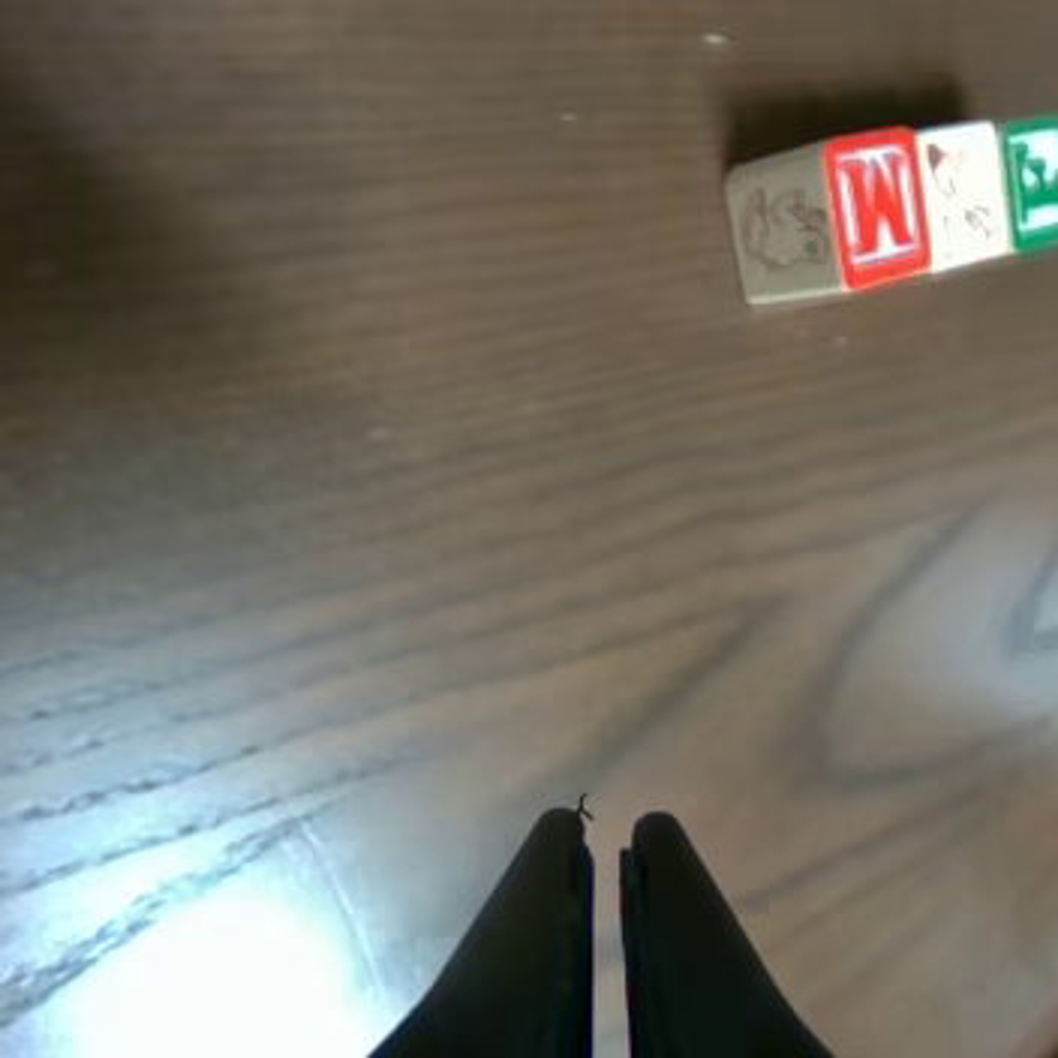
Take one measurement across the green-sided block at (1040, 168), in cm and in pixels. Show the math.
Real span ≈ 3.0 cm
Edge pixels: (1035, 118), (1048, 247)
Apparent span = sqrt((1048 - 1035)^2 + (247 - 118)^2) = 130 px
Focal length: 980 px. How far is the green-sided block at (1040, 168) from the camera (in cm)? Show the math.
Depth = focal length * real span / apparent span = 980 * 3.0 / 130 = 22.6 cm
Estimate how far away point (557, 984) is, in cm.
6.4
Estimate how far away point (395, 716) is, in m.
0.182
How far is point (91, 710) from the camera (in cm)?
15.2
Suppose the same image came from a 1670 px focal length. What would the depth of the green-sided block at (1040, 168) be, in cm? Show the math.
Depth = focal length * real span / apparent span = 1670 * 3.0 / 130 = 38.5 cm
